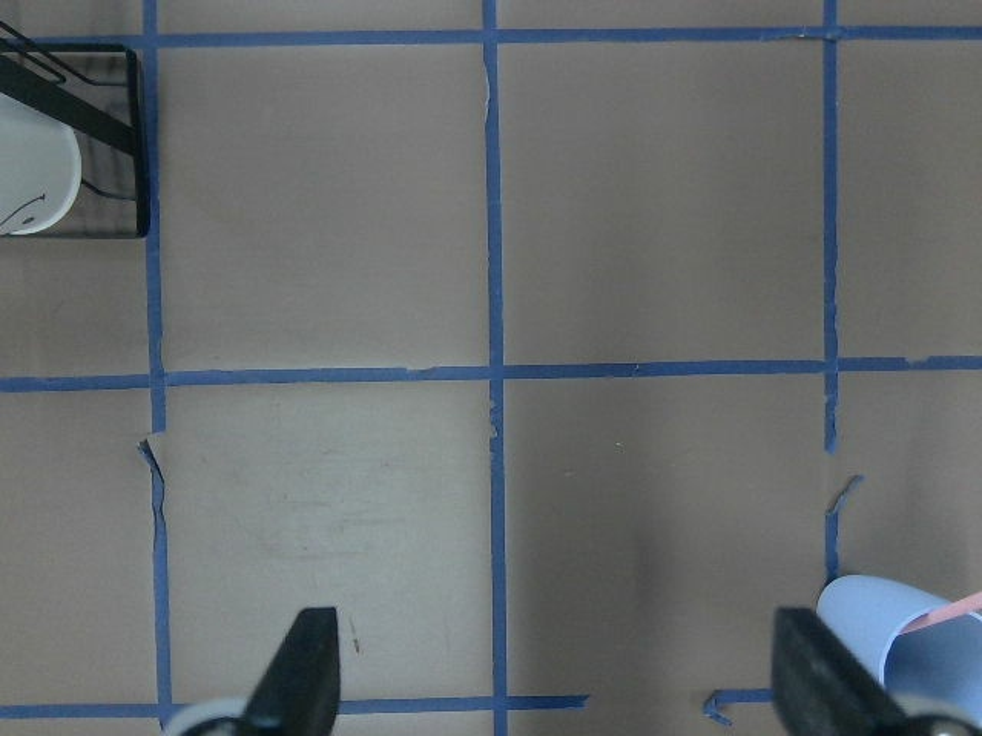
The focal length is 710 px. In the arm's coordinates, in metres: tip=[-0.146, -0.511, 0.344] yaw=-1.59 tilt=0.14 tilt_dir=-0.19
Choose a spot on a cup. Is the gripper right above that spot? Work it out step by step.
Cup: pixel (929, 667)
Going straight down, the gripper lands at: (505, 464)
Gap right in the picture ≈ 0.274 m
Gap up in the picture ≈ -0.134 m
Picture right, in the arm's axes = (cos(yaw), sin(yaw)) = (cos(-1.59), sin(-1.59)) = (-0.019, -1.000)
Picture up, in the arm's axes = (-sin(yaw), cos(yaw)) = (1.000, -0.019)
Move = gap right × picture right + gap up × picture up = 0.274 × (-0.019, -1.000) + (-0.134) × (1.000, -0.019) = (-0.139, -0.271) m
New position = tip + move = (-0.146, -0.511) + (-0.139, -0.271) = (-0.285, -0.782) m
Length of the move = √((-0.139)² + (-0.271)²) = 0.305 m
Lined up (within 0.02 m)? 0.305 ≥ 0.02, so no
